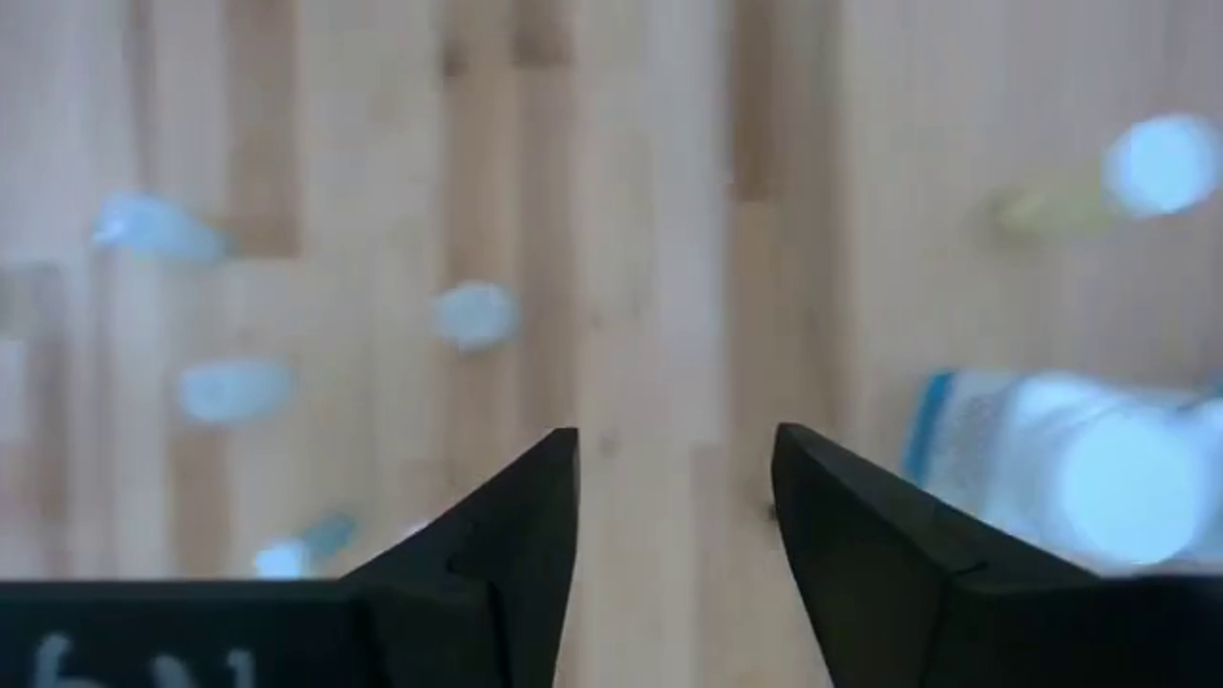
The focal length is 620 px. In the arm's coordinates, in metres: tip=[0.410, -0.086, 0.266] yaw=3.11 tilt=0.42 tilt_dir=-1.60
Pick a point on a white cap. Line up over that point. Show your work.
White cap: at (1132, 490)
Spot straight below the gripper: (636, 403)
Error right in the image: about 0.117 m
Error up in the image: about -0.014 m
Image right, in the arm's axes = (cos(yaw), sin(yaw)) = (cos(3.11), sin(3.11)) = (-1.000, 0.032)
Image up, in the arm's axes = (-sin(yaw), cos(yaw)) = (-0.032, -1.000)
Move = error right * image right + error up * image up = 0.117 * (-1.000, 0.032) + (-0.014) * (-0.032, -1.000) = (-0.117, 0.018) m
New position = tip + move = (0.410, -0.086) + (-0.117, 0.018) = (0.293, -0.068) m
Length of the move = sqrt((-0.117)^2 + 0.018^2) = 0.118 m
Lined up before moving (within 0.02 m)? 0.118 >= 0.02, so no
